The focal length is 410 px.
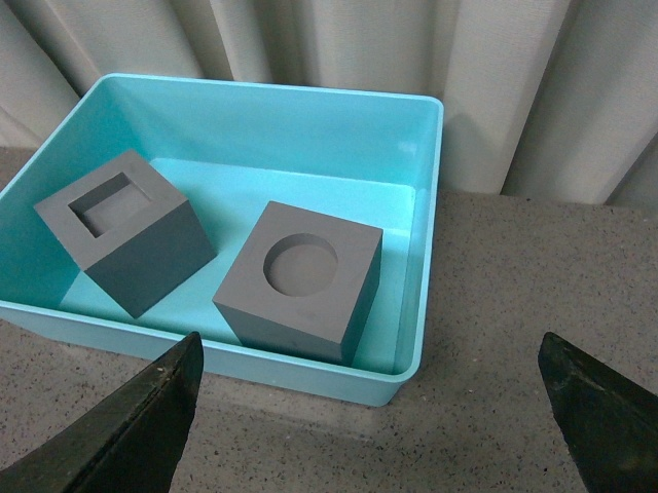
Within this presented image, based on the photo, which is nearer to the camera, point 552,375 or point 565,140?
point 552,375

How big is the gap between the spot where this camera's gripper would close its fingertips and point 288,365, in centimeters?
13.3

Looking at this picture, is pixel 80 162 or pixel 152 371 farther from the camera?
pixel 80 162

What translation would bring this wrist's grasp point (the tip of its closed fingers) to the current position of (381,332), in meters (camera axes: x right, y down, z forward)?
(0.034, 0.043, 0.230)

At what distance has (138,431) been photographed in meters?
0.071

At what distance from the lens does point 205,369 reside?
1.005ft

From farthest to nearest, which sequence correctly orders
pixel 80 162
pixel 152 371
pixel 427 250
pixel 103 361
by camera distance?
pixel 80 162 → pixel 103 361 → pixel 427 250 → pixel 152 371

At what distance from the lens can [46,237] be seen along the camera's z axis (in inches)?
13.57

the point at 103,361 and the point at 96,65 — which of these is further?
the point at 96,65

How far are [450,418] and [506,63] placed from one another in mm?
262

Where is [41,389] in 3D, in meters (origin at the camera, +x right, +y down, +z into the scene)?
(-0.230, 0.111, 0.324)

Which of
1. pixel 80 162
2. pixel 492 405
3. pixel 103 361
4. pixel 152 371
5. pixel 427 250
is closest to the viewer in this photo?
pixel 152 371

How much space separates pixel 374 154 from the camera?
397mm

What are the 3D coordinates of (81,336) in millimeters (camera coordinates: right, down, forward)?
(-179, 61, 294)

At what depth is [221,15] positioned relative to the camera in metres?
0.318

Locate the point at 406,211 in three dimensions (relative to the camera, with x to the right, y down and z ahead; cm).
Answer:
(7.6, -4.0, 40.3)

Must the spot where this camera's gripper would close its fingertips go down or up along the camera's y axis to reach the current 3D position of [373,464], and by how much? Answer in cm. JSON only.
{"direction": "down", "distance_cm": 12.4}

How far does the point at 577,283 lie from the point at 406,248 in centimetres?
14.7

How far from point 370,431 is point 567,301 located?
0.195 meters

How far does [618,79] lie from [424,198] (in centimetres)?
17.4

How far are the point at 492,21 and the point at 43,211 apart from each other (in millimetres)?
363

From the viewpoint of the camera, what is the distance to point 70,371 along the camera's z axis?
1.084 ft

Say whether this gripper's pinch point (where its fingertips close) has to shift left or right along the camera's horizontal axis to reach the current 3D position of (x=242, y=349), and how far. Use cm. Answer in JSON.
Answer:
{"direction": "left", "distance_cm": 5.6}

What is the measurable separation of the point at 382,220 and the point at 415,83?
128 mm

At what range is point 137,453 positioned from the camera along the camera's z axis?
0.233 ft

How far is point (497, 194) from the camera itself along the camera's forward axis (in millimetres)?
414

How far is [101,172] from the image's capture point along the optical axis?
34.2 centimetres
